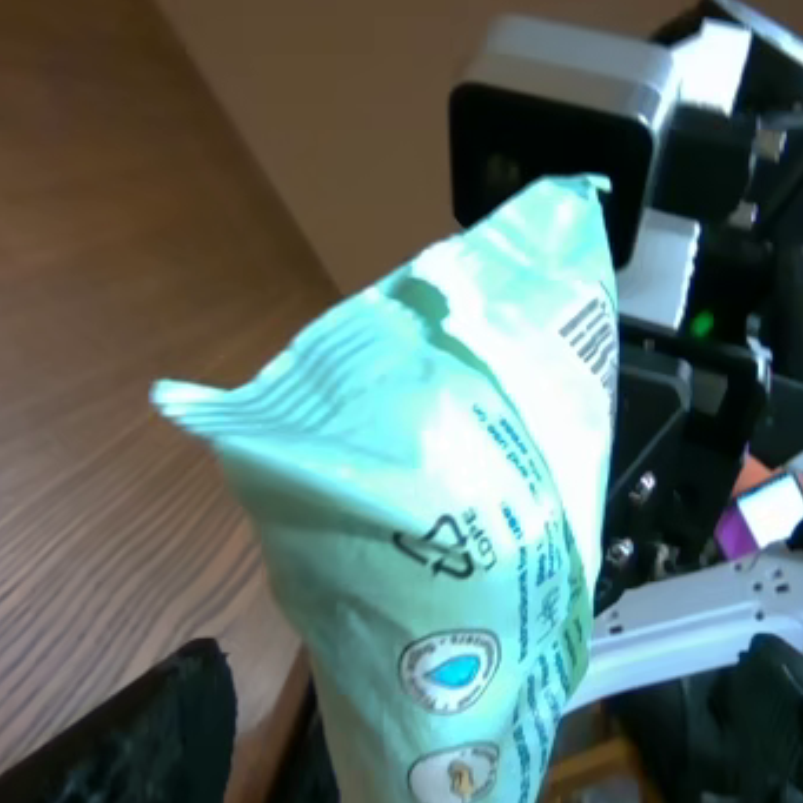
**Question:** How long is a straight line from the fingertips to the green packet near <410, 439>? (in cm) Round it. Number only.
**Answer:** 3

